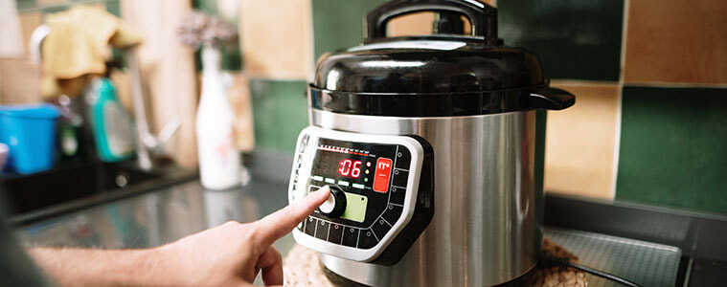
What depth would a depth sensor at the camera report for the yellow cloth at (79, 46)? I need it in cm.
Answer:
137.5
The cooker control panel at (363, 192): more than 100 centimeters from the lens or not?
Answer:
nope
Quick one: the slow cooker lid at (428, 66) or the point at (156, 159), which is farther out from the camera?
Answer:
point at (156, 159)
